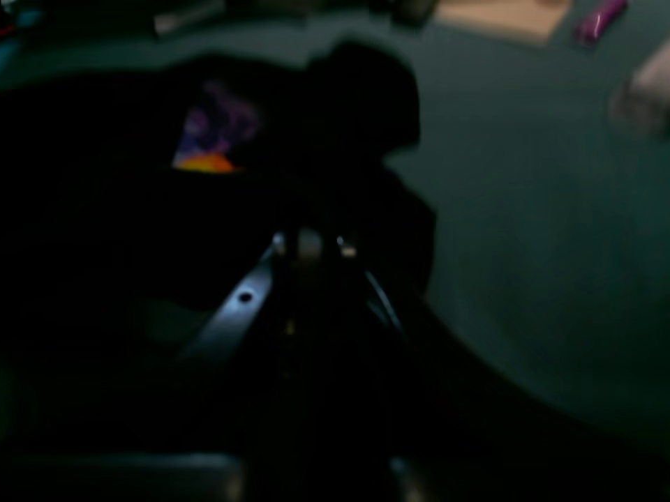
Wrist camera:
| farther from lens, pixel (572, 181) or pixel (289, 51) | pixel (289, 51) |
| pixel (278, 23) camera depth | 45 centimeters |
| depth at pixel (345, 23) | 43 centimeters |
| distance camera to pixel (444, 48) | 39 centimeters |
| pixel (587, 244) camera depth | 28 centimeters |
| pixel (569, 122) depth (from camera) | 32 centimeters |
